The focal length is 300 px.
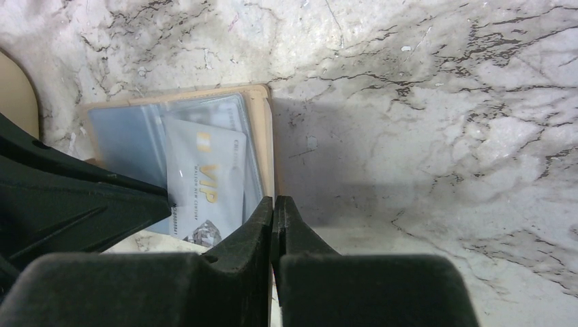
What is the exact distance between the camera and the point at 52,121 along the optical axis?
27.1cm

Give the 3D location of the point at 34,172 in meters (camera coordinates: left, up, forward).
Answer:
(0.133, -0.003, 0.152)

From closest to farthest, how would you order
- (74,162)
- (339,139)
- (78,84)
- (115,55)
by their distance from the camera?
1. (339,139)
2. (74,162)
3. (115,55)
4. (78,84)

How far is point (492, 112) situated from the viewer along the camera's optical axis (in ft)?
0.39

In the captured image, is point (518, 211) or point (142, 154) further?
point (142, 154)

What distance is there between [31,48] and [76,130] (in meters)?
0.08

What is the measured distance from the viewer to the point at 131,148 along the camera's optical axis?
216 mm

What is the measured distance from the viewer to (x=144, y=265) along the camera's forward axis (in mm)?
33

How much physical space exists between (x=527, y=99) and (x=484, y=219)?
54 mm

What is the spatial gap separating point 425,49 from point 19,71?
326 millimetres

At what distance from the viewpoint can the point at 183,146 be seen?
19.0 centimetres

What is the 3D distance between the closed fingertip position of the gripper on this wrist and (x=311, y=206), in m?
0.03

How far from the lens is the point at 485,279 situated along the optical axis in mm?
141

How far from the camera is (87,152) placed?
0.855 ft

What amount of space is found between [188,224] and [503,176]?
0.18m

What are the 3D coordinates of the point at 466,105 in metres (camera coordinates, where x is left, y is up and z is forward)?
(-0.073, 0.025, 0.122)

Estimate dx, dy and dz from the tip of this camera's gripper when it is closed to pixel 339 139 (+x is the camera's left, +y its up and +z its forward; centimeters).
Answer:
(-3.1, 3.2, 0.3)

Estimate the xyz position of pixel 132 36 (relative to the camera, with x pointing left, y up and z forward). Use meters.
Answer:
(0.105, 0.085, 0.193)

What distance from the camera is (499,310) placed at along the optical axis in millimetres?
143

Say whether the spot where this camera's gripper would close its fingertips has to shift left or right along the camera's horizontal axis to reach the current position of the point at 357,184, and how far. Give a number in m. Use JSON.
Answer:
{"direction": "right", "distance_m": 0.042}

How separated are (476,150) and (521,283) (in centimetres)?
6.7

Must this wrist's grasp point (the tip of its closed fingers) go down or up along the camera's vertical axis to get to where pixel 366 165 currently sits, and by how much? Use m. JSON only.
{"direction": "up", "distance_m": 0.018}

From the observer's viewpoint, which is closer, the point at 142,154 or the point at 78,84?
the point at 142,154

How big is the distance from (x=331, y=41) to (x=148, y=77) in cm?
13.0

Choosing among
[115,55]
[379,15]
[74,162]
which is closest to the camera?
[379,15]

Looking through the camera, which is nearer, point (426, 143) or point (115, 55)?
point (426, 143)

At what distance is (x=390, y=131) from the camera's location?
5.49 inches
